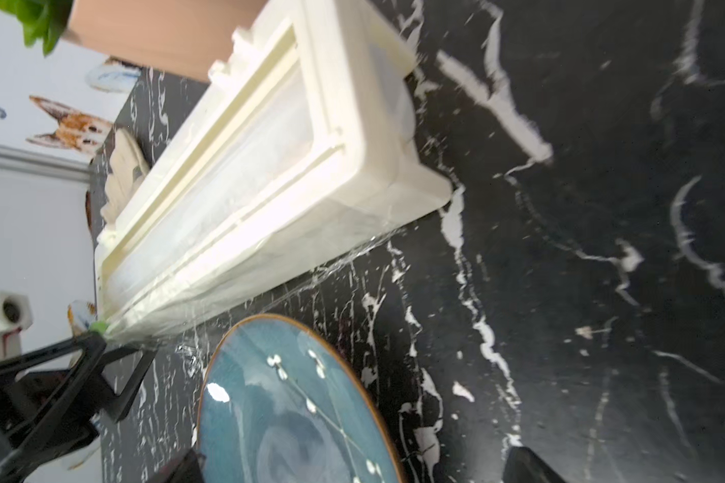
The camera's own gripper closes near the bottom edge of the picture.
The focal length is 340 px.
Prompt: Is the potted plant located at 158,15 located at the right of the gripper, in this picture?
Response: No.

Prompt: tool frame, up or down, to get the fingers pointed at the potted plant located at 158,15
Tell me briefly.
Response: You'd move up.

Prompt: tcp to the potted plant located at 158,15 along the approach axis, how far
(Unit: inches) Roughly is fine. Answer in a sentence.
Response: For the fingertips to be even with the potted plant located at 158,15, the arm must advance 8 inches.

